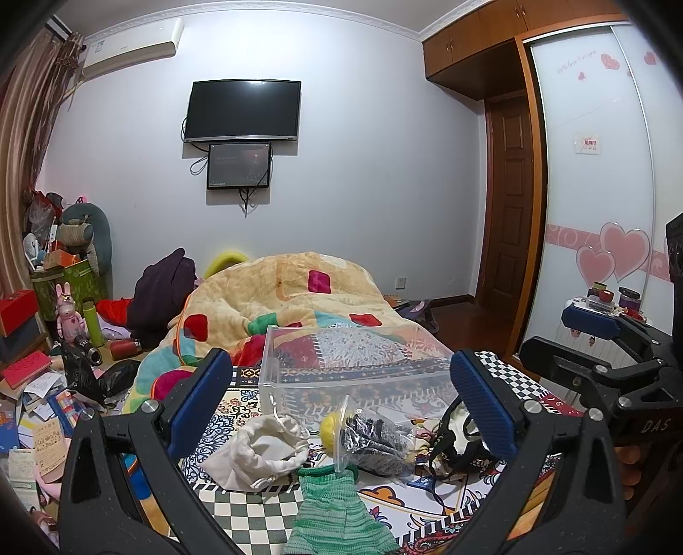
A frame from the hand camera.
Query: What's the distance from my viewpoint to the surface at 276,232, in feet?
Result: about 5.4 ft
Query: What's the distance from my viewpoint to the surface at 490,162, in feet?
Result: about 6.4 ft
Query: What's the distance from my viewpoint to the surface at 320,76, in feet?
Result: about 4.7 ft
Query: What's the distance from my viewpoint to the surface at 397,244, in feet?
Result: about 6.5 ft
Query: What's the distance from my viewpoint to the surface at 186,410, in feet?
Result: about 0.2 ft
